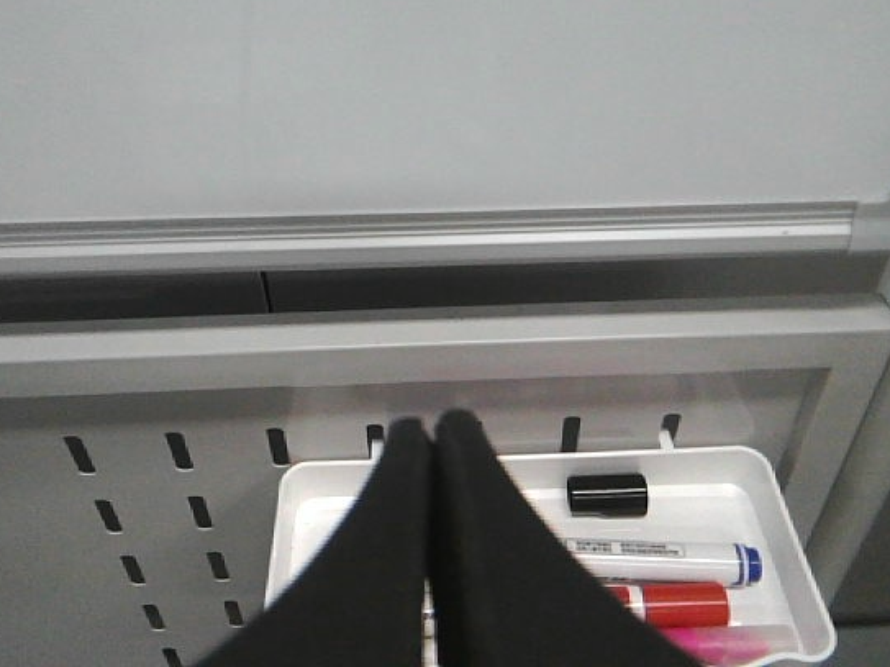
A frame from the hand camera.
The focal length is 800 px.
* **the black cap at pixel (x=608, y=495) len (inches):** 1.3
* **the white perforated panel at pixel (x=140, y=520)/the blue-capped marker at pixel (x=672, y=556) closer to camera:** blue-capped marker
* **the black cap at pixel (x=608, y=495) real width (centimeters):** 1.7
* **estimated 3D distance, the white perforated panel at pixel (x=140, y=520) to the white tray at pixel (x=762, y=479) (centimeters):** 26.4
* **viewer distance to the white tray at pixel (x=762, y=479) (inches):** 12.7
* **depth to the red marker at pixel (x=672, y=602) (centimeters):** 29.0
